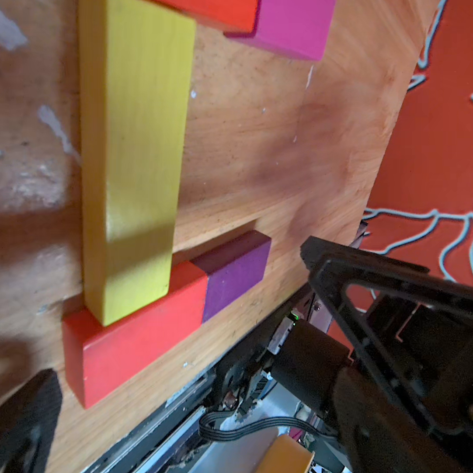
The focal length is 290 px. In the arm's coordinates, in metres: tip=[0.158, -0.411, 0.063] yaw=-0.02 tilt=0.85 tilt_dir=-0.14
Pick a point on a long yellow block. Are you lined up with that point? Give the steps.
Long yellow block: at (137, 38)
Where the gripper would land if lowered straight down: (140, 333)
Error right in the image ≈ 0.012 m
Error up in the image ≈ 0.089 m
Image right, in the arm's axes = (cos(yaw), sin(yaw)) = (cos(-0.02), sin(-0.02)) = (1.000, -0.020)
Image up, in the arm's axes = (-sin(yaw), cos(yaw)) = (0.020, 1.000)
Move = error right × image right + error up × image up = 0.012 × (1.000, -0.020) + 0.089 × (0.020, 1.000) = (0.014, 0.089) m
Goal = tip + move = (0.158, -0.411) + (0.014, 0.089) = (0.172, -0.322) m
Distance to move = √(0.014² + 0.089²) = 0.090 m
Lined up (within 0.02 m)? 0.090 ≥ 0.02, so no
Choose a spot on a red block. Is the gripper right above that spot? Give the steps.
Red block: at (108, 353)
Where the gripper would land if lowered straight down: (140, 333)
Error right in the image ≈ -0.013 m
Error up in the image ≈ 0.002 m
Image right, in the arm's axes = (cos(yaw), sin(yaw)) = (cos(-0.02), sin(-0.02)) = (1.000, -0.020)
Image up, in the arm's axes = (-sin(yaw), cos(yaw)) = (0.020, 1.000)
Move = error right × image right + error up × image up = -0.013 × (1.000, -0.020) + 0.002 × (0.020, 1.000) = (-0.013, 0.002) m
Goal = tip + move = (0.158, -0.411) + (-0.013, 0.002) = (0.145, -0.409) m
Distance to move = √((-0.013)² + 0.002²) = 0.013 m
Lined up (within 0.02 m)? 0.013 < 0.02, so yes
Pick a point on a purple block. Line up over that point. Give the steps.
Purple block: at (233, 264)
Where the gripper would land if lowered straight down: (140, 333)
Error right in the image ≈ 0.058 m
Error up in the image ≈ -0.005 m (measured parallel to the ground, though from here the point appears above the landing spot)
Image right, in the arm's axes = (cos(yaw), sin(yaw)) = (cos(-0.02), sin(-0.02)) = (1.000, -0.020)
Image up, in the arm's axes = (-sin(yaw), cos(yaw)) = (0.020, 1.000)
Move = error right × image right + error up × image up = 0.058 × (1.000, -0.020) + (-0.005) × (0.020, 1.000) = (0.058, -0.006) m
Goal = tip + move = (0.158, -0.411) + (0.058, -0.006) = (0.216, -0.417) m
Distance to move = √(0.058² + (-0.006)²) = 0.058 m
Lined up before moving (within 0.02 m)? 0.058 ≥ 0.02, so no
